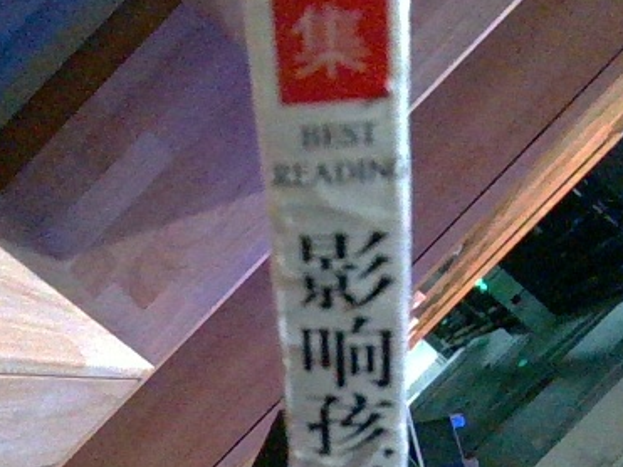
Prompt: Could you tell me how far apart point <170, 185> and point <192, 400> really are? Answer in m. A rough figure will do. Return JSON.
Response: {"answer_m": 0.25}

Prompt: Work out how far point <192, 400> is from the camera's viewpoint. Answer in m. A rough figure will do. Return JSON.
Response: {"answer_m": 0.76}

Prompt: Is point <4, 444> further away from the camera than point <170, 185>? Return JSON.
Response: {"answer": false}

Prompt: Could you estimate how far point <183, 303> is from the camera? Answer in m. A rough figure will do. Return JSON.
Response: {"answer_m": 0.72}

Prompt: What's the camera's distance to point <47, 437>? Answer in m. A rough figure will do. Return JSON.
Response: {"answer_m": 0.60}

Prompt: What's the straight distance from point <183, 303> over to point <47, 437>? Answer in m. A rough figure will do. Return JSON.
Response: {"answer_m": 0.20}

